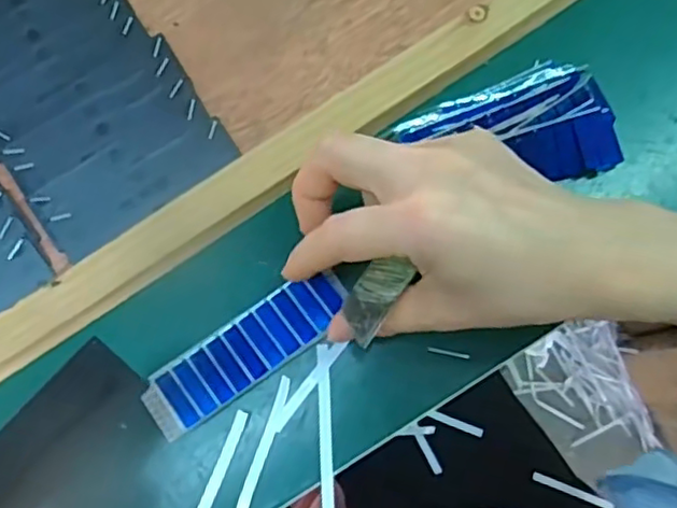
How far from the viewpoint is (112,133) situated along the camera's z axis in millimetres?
332

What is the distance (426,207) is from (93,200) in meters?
0.166

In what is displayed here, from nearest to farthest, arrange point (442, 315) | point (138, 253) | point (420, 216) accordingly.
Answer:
point (420, 216)
point (442, 315)
point (138, 253)

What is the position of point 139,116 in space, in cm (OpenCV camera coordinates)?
(-9.4, -6.4, 33.3)

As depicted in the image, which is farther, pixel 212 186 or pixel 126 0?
pixel 126 0

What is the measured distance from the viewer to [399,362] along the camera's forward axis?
31.7cm

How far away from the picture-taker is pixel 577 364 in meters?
1.038

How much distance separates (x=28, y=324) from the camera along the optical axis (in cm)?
30.2

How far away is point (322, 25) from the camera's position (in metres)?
0.345

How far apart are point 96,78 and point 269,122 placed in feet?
0.280

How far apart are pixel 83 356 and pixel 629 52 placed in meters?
0.296

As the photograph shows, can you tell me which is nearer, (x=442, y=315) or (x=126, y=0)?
(x=442, y=315)

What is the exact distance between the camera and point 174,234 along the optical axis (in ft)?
1.005

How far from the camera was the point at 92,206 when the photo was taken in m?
0.325

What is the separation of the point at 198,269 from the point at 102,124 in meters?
0.082

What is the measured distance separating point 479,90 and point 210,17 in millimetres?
137

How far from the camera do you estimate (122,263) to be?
0.306m

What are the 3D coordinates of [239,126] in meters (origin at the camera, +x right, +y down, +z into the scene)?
(-0.047, -0.061, 0.337)

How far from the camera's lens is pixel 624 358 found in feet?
3.356

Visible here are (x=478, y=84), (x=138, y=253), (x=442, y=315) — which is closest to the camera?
(x=442, y=315)

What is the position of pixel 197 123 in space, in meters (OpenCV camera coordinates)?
(-0.067, -0.062, 0.334)

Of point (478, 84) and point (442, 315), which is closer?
point (442, 315)

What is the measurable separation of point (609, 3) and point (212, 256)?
0.236 meters
